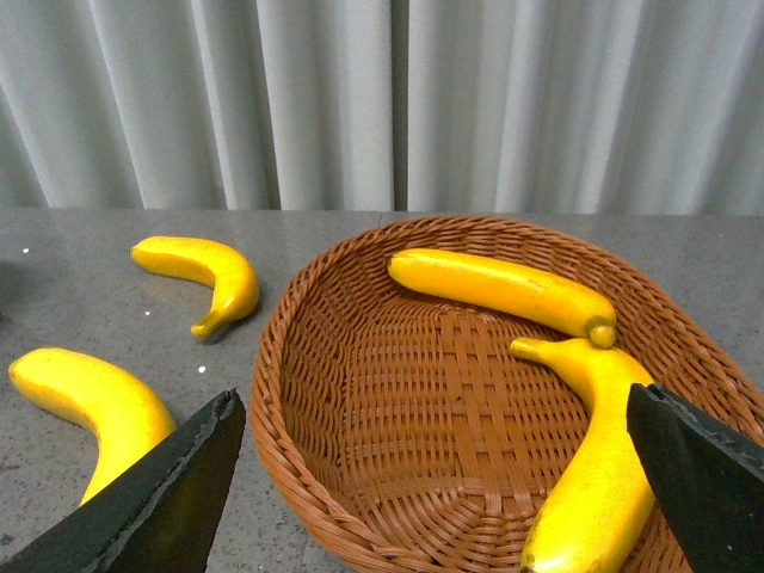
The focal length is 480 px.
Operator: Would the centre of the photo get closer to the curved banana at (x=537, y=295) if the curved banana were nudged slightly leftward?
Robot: yes
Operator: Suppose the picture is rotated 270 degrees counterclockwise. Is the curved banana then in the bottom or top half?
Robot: bottom
